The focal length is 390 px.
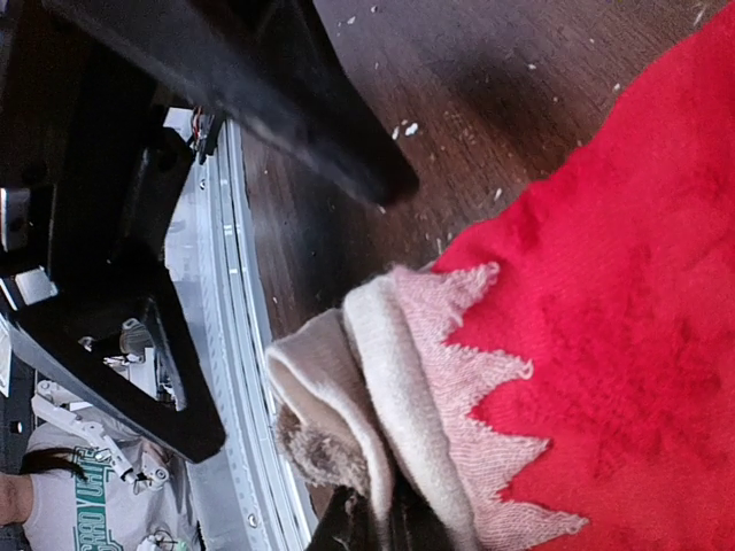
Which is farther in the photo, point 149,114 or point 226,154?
point 226,154

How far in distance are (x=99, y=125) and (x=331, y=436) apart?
0.097 metres

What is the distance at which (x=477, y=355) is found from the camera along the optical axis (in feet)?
0.214

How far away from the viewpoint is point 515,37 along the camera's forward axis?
0.229 feet

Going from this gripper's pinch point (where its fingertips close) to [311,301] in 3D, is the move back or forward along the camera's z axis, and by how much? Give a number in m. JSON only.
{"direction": "forward", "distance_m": 0.053}

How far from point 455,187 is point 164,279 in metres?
0.107

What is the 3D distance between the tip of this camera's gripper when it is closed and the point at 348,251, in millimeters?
70

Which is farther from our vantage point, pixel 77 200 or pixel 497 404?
pixel 77 200

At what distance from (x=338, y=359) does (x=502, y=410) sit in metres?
0.036

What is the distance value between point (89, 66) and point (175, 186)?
0.058 meters

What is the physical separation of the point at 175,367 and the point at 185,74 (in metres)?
0.091

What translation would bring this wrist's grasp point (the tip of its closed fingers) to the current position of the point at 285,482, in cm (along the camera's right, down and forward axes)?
(-4.5, 5.0, 8.0)

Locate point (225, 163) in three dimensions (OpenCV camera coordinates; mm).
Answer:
(-113, -84, 277)

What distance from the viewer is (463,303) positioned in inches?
2.64

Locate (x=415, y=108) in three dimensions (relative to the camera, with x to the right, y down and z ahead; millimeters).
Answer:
(11, -44, 97)

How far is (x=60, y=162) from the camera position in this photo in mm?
76

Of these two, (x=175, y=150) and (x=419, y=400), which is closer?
(x=419, y=400)

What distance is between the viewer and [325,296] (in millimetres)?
136

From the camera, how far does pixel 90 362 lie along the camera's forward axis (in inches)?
3.54

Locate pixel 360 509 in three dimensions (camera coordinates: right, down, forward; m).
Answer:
(-0.003, 0.049, 0.071)

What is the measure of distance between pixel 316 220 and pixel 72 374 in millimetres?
99

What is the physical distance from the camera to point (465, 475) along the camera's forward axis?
64mm

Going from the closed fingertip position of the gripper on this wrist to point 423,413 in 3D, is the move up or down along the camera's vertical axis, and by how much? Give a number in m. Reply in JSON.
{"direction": "up", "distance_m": 0.029}

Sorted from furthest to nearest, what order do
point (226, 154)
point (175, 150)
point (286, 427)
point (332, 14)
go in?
point (226, 154) → point (332, 14) → point (175, 150) → point (286, 427)

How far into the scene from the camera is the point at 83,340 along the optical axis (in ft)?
0.332

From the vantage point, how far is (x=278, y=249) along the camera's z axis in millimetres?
175

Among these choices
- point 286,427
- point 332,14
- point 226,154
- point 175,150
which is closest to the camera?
point 286,427
